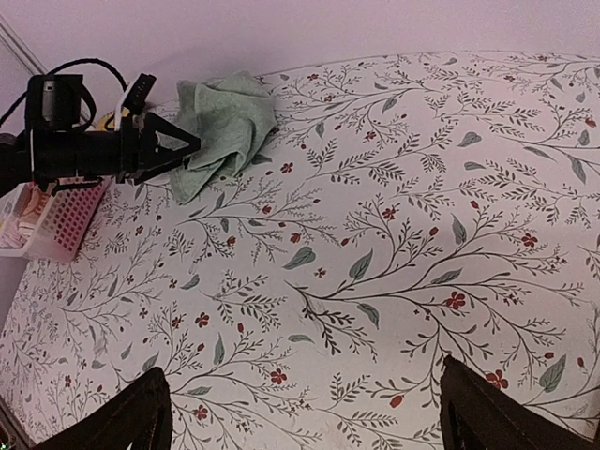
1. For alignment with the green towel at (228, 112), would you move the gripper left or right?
Should be left.
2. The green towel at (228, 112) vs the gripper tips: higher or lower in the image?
The green towel at (228, 112) is higher in the image.
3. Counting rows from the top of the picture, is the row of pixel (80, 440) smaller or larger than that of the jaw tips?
The row number is larger for pixel (80, 440).
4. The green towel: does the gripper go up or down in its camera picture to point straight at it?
In the picture, up.
